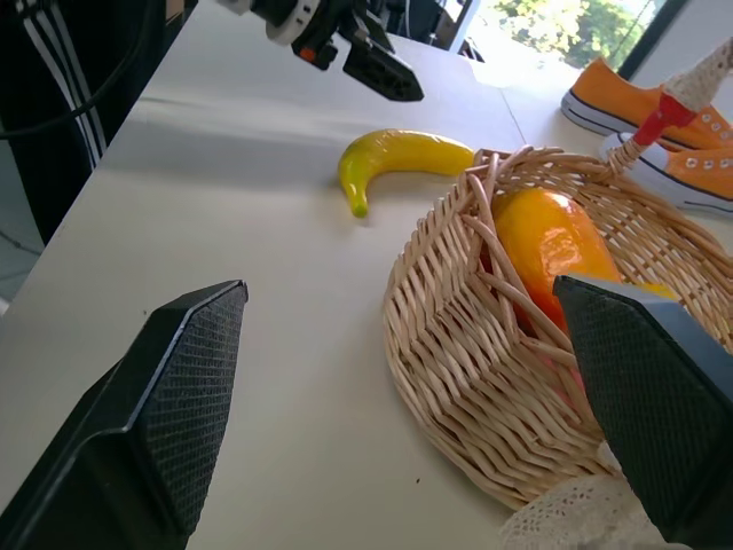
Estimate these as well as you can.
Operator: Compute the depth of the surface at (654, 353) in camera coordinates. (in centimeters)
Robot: It's 6.9 centimeters away.
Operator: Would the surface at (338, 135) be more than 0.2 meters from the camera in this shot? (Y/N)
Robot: Y.
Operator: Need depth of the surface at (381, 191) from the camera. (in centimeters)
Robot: The camera is 36.7 centimeters from the surface at (381, 191).
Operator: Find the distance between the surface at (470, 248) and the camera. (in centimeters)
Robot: I'd say 18.8 centimeters.
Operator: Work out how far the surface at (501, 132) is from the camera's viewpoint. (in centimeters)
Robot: Roughly 55.3 centimeters.
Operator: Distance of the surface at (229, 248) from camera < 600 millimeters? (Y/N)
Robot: Y.
